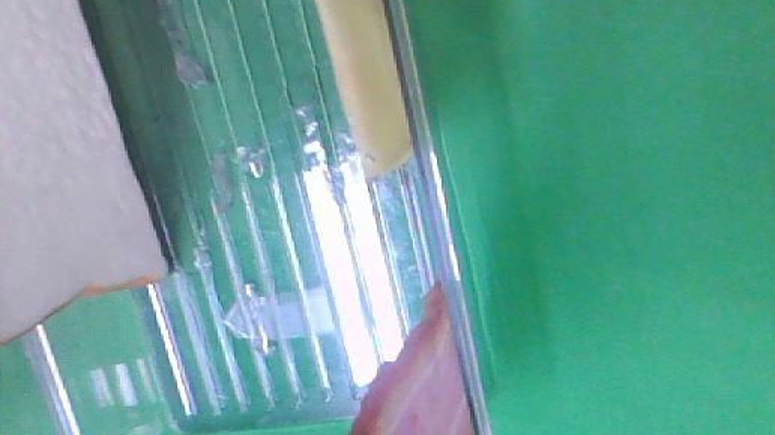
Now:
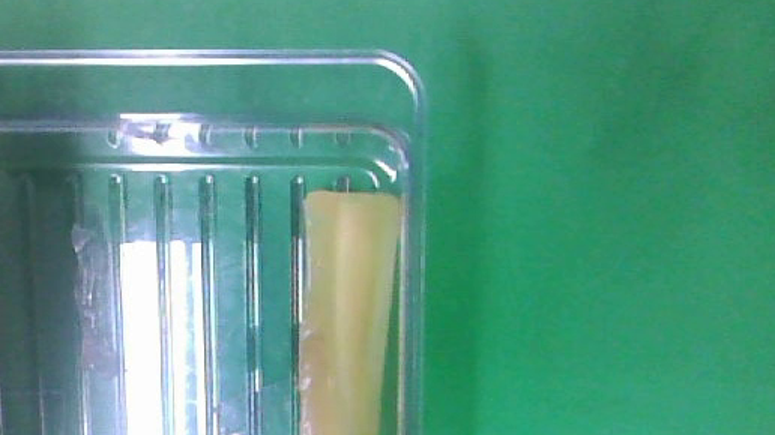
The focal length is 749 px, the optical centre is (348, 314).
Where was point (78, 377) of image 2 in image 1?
[183, 96]
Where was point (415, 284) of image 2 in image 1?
out of view
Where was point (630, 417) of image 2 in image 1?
out of view
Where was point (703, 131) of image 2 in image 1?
out of view
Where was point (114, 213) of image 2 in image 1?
out of view
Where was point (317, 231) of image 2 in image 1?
out of view
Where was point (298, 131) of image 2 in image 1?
out of view
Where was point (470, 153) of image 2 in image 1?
out of view
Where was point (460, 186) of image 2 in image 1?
out of view
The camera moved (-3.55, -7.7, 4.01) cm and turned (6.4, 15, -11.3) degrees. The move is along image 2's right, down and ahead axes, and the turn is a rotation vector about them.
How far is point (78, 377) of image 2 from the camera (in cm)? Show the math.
Same point in image 1: (183, 96)
Lens distortion: small
Without the rotation = (183, 96) rotated by (-6.4, -15, 11.3) degrees = (12, 119)
Shift in y = 119 − 377 = -258 px
Pixels from centre = 119 − 314 = -195 px
Depth = (focal length × move down − pixels from centre × move ahead) / shift = (749 × (-7.7) − (-195) × 4.01) / (-258) = (-5767.3 − (-781.95)) / (-258) = -4985.35 / (-258) = 19.3 cm
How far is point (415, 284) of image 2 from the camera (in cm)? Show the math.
Same point in image 1: out of view, so can't triangulate
Depth ≈ 18.7 cm
